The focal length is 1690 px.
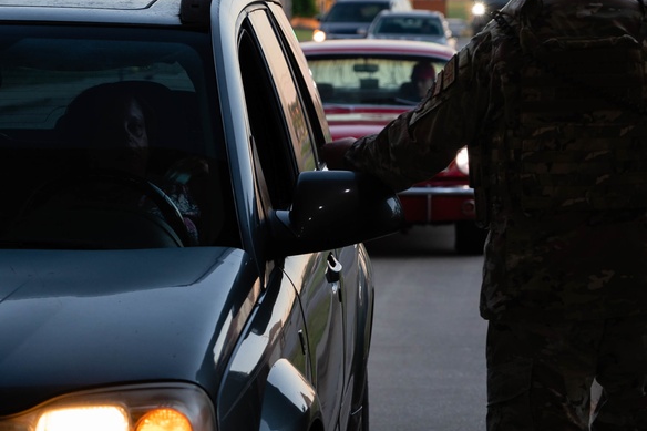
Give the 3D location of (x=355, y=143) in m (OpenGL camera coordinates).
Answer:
(0.08, 0.17, -4.06)

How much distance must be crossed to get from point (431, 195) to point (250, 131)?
9.10 meters

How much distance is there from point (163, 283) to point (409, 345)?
6.52 meters

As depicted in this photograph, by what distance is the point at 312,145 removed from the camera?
4.88 metres

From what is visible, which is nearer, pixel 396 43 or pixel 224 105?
pixel 224 105

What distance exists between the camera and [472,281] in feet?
39.6

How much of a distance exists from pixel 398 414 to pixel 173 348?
5.03 meters

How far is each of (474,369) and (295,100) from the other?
4.44 m

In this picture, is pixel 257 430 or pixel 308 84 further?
pixel 308 84

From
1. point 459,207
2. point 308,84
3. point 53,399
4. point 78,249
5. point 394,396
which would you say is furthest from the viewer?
point 459,207

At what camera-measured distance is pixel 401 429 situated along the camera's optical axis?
7.40 meters

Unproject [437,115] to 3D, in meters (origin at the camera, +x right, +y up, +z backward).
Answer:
(0.25, 0.22, -3.78)

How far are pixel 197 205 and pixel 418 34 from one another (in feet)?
99.1

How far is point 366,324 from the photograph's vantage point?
5062 mm

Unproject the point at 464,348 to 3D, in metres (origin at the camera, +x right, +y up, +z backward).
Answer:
(0.79, -0.74, -9.42)

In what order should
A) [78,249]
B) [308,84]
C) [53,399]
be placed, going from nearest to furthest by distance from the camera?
[53,399], [78,249], [308,84]

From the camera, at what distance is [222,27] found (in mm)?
3828

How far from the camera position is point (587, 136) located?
145 inches

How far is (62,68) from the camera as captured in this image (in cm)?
379

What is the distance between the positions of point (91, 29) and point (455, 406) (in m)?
4.38

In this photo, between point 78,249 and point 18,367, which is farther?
point 78,249

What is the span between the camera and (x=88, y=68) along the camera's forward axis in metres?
3.78

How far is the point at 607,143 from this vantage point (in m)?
3.68
